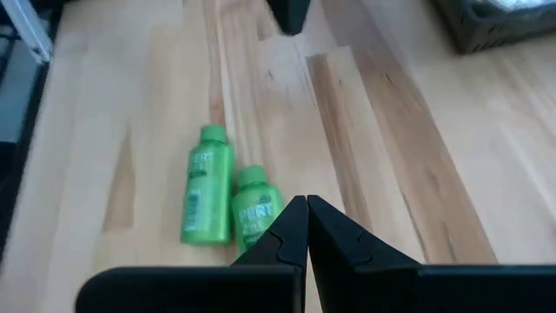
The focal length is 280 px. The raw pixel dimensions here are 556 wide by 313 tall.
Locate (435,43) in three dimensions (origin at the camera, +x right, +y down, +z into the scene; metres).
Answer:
(0.138, -0.103, 0.255)

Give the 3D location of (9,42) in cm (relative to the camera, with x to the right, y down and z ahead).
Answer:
(-38.9, -16.2, 39.7)

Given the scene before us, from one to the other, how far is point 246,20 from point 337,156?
0.643 ft

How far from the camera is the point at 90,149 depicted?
0.289 meters

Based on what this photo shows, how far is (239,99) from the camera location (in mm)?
275

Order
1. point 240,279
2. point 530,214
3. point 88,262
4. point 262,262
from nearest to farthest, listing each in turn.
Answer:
point 240,279 → point 262,262 → point 530,214 → point 88,262

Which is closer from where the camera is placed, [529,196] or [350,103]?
[529,196]

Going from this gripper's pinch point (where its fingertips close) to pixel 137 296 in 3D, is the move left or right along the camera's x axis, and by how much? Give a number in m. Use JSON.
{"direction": "left", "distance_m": 0.029}

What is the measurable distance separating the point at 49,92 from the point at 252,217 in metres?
0.321

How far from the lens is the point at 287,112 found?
10.16 inches

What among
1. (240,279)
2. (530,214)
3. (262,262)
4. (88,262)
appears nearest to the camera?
(240,279)

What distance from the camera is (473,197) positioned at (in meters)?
0.199

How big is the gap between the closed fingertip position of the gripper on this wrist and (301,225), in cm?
3.2

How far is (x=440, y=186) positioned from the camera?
0.678 ft

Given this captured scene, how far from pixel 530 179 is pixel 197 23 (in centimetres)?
35.2

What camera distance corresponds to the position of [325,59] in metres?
0.273

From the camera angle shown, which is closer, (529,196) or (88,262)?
(529,196)

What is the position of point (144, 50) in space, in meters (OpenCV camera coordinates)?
(-0.166, -0.126, 0.333)

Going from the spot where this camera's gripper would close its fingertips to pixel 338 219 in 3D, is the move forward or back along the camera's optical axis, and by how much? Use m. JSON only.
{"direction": "back", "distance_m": 0.028}

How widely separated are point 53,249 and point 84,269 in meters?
0.043

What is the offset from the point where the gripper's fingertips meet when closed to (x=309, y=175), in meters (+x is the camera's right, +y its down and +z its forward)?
(0.010, -0.003, 0.121)

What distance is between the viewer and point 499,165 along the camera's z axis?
20.4 centimetres

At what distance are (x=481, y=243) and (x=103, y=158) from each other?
1.087ft

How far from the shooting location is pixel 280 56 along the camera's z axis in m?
0.287

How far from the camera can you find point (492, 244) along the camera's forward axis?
0.186m

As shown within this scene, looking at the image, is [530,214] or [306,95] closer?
[530,214]

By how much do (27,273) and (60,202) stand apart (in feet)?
0.211
